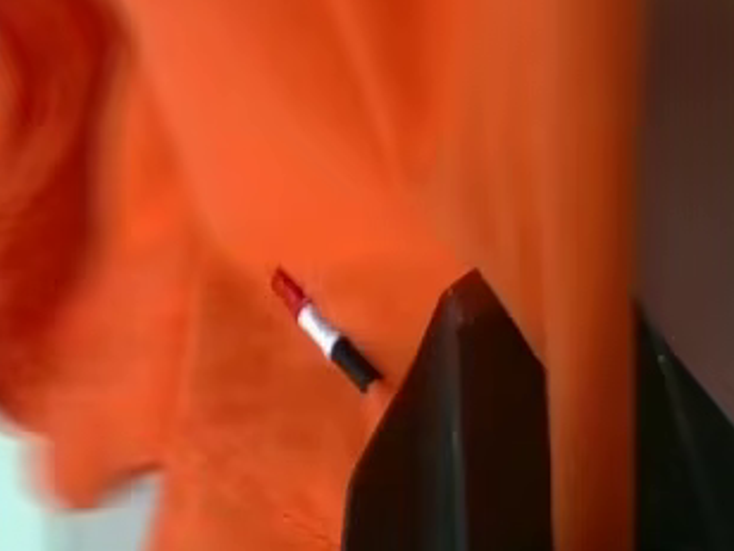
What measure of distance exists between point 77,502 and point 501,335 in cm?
15.4

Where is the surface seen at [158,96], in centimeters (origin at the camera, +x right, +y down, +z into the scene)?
(-3.8, -3.3, 17.3)

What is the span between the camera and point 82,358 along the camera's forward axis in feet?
0.661

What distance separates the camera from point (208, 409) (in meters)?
0.160

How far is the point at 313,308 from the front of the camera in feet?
0.460

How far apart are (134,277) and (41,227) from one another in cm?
2.6

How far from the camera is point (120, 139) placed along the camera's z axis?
19.5cm

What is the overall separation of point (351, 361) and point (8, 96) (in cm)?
11.3

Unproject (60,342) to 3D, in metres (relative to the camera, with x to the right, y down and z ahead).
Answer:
(-0.065, 0.014, 0.205)

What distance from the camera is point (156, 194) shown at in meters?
0.188

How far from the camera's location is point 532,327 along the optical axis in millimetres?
80

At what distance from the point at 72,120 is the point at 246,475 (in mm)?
88

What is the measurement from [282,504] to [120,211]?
0.078m

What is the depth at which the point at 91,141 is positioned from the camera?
0.197 m

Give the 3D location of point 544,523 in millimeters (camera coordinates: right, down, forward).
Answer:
(12, 18, 66)

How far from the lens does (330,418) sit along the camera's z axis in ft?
0.451

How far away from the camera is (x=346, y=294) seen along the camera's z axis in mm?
130

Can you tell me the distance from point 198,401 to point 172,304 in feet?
0.086
